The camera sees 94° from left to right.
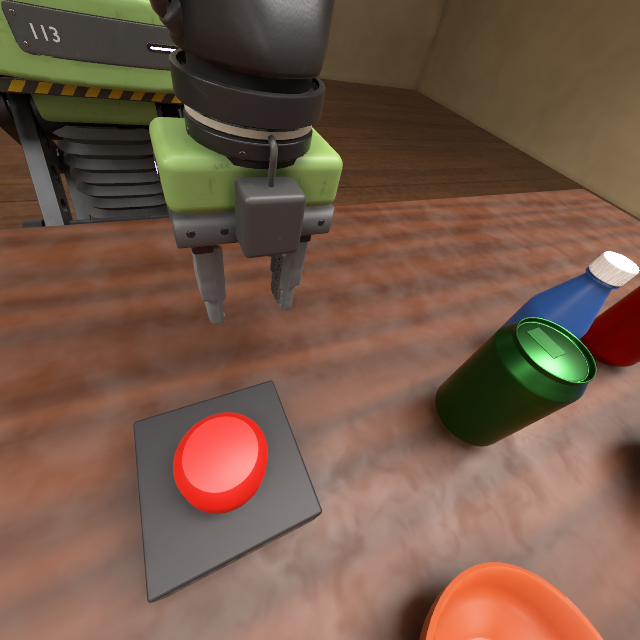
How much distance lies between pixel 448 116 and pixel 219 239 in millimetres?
5219

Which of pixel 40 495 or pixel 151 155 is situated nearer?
pixel 40 495

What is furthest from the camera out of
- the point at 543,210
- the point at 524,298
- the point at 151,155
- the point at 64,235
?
the point at 543,210

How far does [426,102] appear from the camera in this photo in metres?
4.470

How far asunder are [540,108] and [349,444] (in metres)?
4.798

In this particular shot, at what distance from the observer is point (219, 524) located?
0.574 ft

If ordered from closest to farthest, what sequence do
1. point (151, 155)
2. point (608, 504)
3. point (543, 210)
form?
point (608, 504), point (151, 155), point (543, 210)

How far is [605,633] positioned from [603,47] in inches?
183.99

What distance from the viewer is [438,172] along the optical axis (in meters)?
2.727

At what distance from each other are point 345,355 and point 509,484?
0.183 meters

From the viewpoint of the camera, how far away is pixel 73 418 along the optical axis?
23.0 cm

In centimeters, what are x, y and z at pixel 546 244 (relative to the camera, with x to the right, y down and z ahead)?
(43.0, -14.3, 56.4)

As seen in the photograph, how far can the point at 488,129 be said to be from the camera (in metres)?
4.005

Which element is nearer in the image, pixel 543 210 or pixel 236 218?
pixel 236 218

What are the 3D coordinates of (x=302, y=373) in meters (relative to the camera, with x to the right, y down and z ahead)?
(-0.017, 0.053, 0.292)

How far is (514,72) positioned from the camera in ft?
11.786

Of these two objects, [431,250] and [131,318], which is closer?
[131,318]

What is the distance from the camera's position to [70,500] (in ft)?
0.651

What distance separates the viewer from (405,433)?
0.271 m

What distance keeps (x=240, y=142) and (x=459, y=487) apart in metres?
0.292

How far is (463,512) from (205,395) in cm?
23.4

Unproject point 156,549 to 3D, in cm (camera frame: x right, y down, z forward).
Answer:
(-9.0, 12.6, 16.3)

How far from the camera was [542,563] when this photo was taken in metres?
0.225
